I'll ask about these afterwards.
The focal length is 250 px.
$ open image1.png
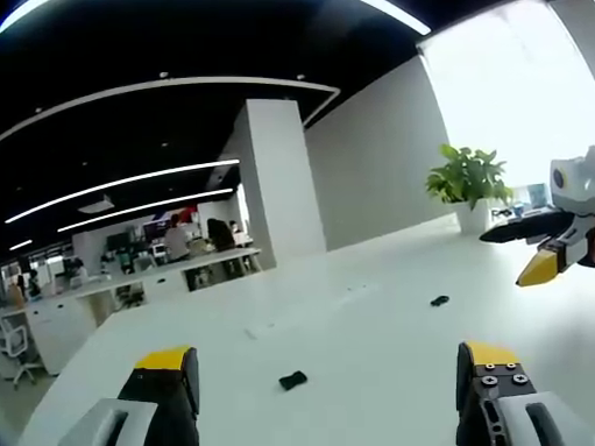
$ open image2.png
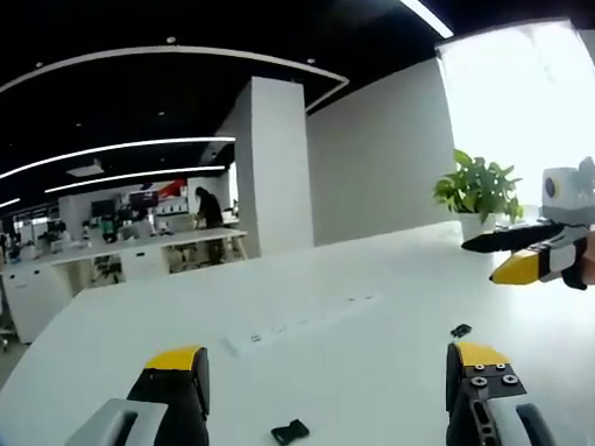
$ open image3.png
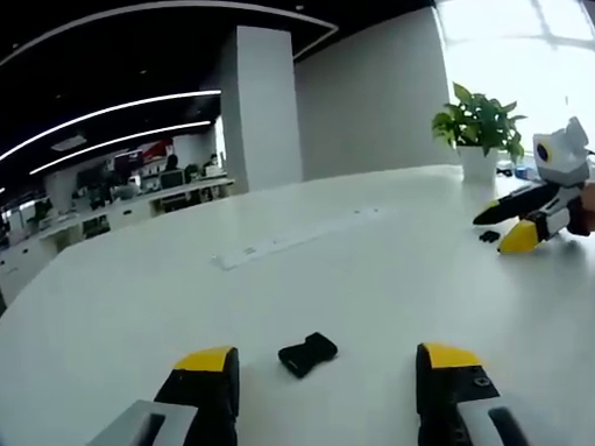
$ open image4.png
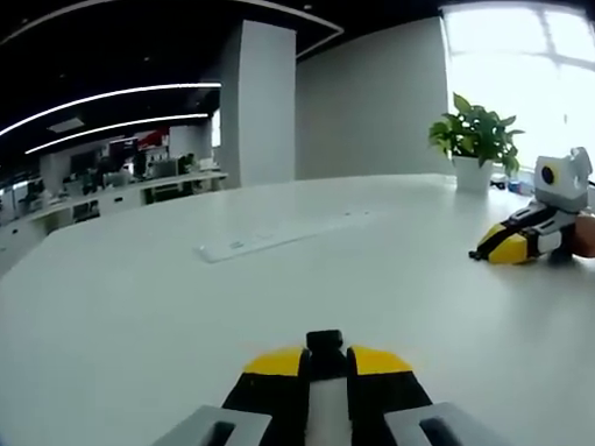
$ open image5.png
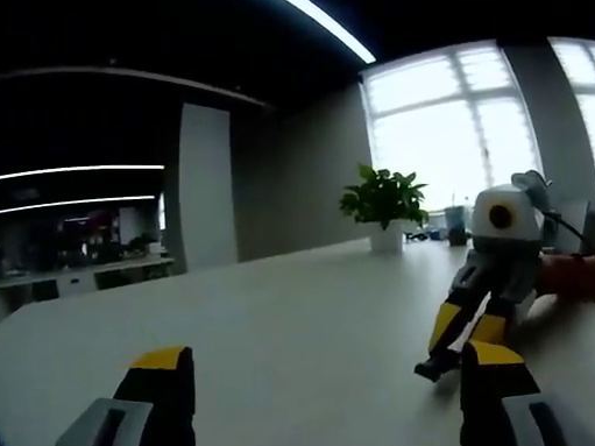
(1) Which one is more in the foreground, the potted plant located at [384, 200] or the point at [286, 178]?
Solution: The potted plant located at [384, 200]
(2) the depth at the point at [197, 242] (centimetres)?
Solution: 247.4 centimeters
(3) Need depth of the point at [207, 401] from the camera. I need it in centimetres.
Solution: 14.1 centimeters
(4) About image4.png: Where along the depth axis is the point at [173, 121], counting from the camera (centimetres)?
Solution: 469.2 centimeters
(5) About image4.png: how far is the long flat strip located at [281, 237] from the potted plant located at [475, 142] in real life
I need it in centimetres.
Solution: 71.3 centimeters
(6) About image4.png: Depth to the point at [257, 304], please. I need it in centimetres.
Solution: 16.5 centimeters
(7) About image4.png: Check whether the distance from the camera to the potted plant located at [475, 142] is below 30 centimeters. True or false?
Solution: False
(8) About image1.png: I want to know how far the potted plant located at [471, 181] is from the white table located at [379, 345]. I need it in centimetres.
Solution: 73.1 centimeters
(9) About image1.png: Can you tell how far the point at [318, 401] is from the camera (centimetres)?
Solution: 18.1 centimeters
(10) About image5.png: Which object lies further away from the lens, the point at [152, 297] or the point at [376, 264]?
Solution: The point at [376, 264]
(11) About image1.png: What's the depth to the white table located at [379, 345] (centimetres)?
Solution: 25.9 centimeters
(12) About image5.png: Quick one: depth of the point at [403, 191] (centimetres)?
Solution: 84.2 centimeters
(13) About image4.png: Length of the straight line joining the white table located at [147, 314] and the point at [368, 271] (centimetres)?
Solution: 18.7 centimeters
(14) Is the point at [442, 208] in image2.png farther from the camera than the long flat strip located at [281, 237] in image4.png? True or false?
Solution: True
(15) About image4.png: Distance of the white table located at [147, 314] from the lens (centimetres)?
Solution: 14.7 centimeters
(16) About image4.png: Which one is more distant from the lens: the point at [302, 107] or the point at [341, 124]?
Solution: The point at [302, 107]
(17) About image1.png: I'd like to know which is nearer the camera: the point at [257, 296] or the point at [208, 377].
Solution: The point at [208, 377]
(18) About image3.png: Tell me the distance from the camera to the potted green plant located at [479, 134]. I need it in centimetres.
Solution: 57.9 centimeters
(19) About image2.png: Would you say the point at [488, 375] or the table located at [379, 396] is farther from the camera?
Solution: The table located at [379, 396]
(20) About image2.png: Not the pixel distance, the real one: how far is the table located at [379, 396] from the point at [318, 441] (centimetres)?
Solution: 7.7 centimeters
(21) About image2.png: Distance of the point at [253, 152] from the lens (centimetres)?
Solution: 263.4 centimeters
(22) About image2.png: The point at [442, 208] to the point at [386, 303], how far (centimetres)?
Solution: 209.2 centimeters
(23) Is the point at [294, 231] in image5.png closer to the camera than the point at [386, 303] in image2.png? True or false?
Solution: False
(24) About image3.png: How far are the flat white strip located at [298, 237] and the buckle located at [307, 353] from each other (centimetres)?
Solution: 20.8 centimeters
